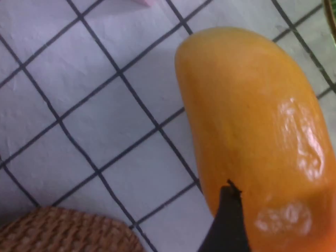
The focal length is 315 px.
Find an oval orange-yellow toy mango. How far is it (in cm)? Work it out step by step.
Pixel: (258, 132)
Opposite edges: (194, 149), (327, 133)
Size in pixels = √((327 - 194)² + (149 - 133)²) = 134 px
Physical size ≈ 5.7 cm
Depth = focal length · physical size / size in pixels = 315 · 5.7 / 134 = 13.4 cm
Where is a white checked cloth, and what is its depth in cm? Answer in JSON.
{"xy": [108, 122], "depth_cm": 20.1}
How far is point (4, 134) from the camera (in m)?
0.211
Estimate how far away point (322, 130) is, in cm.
13.3
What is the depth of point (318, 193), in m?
0.129
